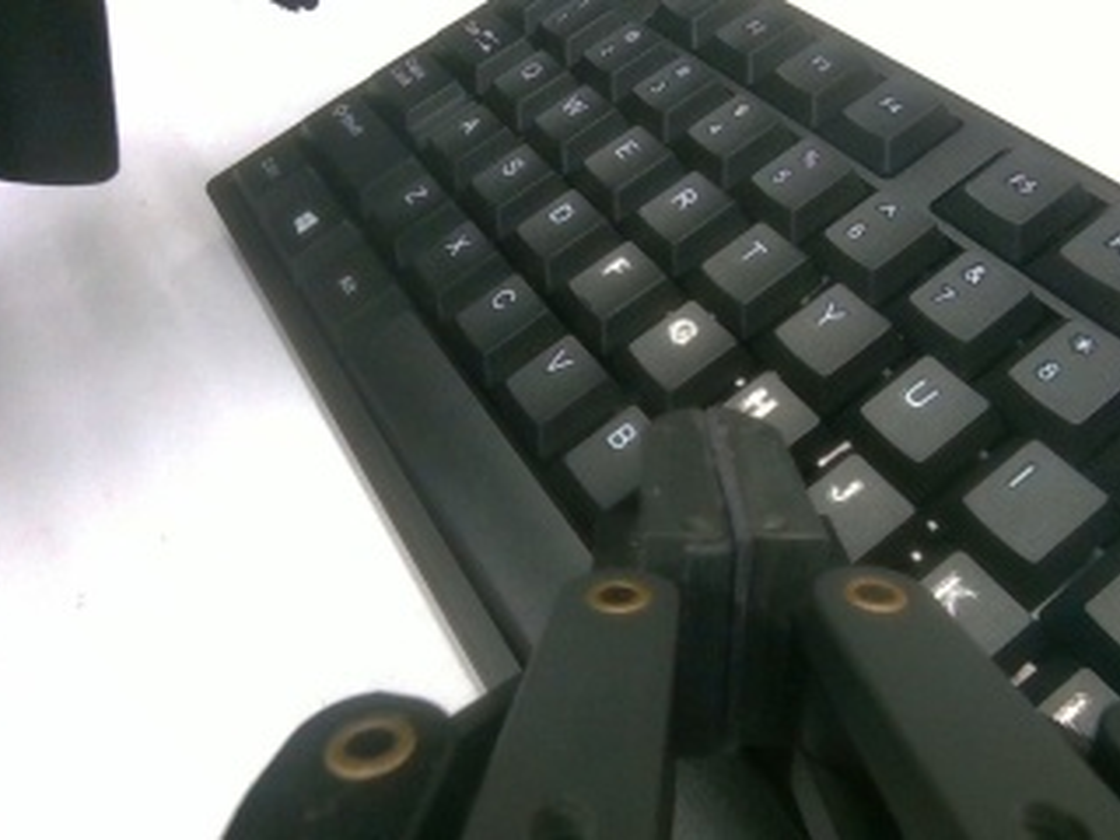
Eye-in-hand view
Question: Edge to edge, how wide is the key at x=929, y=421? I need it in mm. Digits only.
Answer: 16

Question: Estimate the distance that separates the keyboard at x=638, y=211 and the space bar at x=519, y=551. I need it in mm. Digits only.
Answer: 66

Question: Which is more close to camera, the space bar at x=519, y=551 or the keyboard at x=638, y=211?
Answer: space bar

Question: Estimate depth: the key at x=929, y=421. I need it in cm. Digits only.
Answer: 10.8

